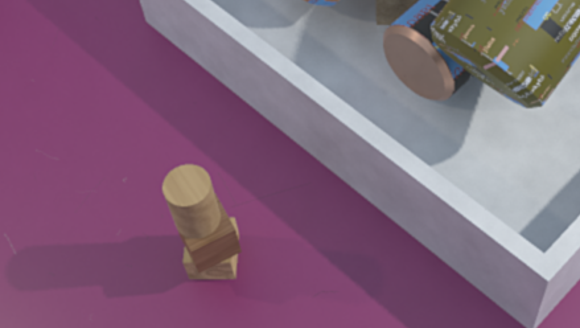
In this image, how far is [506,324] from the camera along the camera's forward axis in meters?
0.616

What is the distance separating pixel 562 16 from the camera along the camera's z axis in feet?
1.884

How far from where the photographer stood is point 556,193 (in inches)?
25.93

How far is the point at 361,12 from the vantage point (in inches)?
29.81

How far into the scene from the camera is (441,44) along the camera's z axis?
615 millimetres

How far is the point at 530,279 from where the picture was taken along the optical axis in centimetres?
56.4

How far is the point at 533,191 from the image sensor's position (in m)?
0.661

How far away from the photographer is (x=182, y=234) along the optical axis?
23.89 inches

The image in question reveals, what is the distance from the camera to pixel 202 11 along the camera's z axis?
676 mm
